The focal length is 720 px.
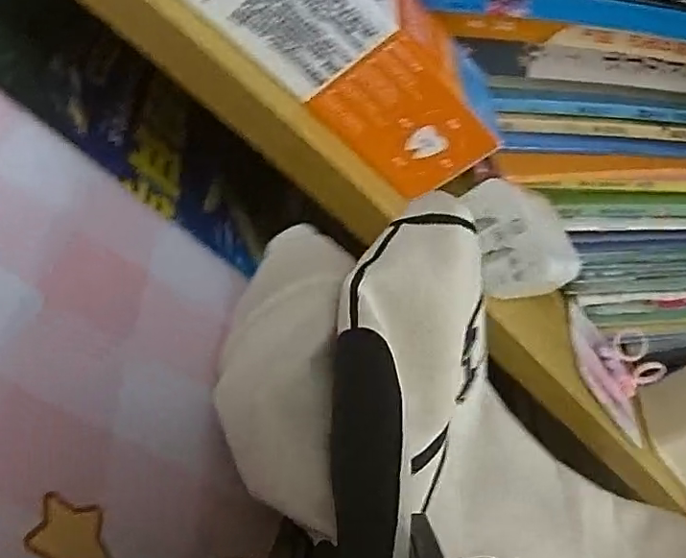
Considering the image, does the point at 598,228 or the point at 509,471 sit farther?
the point at 598,228

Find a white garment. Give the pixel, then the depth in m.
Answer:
[435,311], 0.151 m

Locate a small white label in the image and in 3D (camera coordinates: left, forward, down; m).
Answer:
(520, 244), at (-0.065, 0.260, -0.013)

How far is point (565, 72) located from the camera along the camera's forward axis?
0.910 feet

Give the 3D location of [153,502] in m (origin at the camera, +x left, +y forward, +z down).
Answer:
(0.043, 0.151, 0.049)

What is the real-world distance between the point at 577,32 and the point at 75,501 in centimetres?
23.8

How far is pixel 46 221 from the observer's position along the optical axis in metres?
0.169

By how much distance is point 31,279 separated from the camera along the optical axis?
0.156 meters

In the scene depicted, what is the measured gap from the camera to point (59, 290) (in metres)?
0.161

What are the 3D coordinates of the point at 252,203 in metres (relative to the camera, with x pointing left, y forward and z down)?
(0.044, 0.353, -0.038)

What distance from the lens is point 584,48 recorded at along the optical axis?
0.267 metres

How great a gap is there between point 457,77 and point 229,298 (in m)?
0.102

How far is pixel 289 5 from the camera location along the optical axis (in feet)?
0.646

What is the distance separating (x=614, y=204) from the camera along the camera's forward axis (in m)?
0.308

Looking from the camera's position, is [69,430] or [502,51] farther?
[502,51]

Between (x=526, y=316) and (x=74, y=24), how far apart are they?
230 mm

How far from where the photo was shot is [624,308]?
0.342 m

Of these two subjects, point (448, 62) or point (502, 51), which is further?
point (502, 51)

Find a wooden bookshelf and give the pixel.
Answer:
[164, 14]

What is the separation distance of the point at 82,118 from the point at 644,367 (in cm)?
30.4
